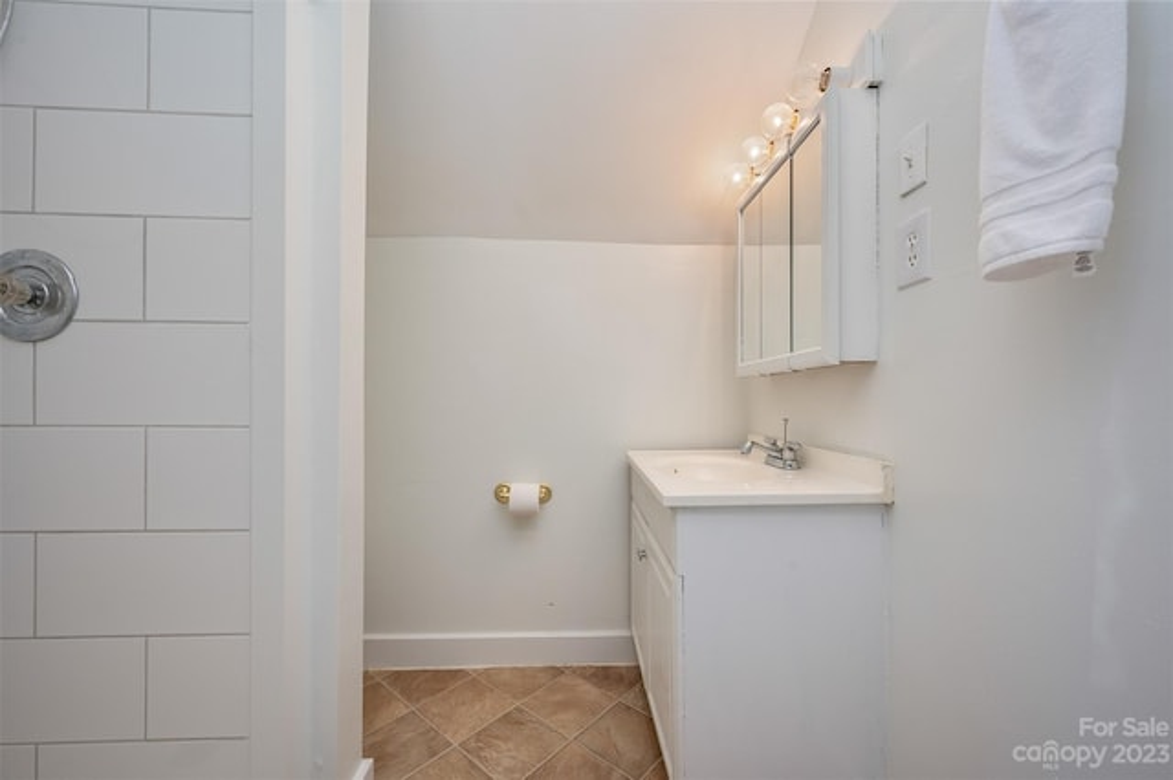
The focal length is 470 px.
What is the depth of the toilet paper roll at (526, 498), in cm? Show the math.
Endpoints: (507, 504), (541, 504)
Actual size: about 12.5 cm
Size in pixels = 541 - 507 = 34 px
Depth = focal length * actual size / size in pixels = 470 * 12.5 / 34 = 172.8 cm
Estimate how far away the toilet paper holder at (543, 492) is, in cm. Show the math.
Endpoints: (493, 494), (552, 494)
Actual size: about 22.4 cm
Size in pixels = 552 - 493 = 59 px
Depth = focal length * actual size / size in pixels = 470 * 22.4 / 59 = 178.4 cm
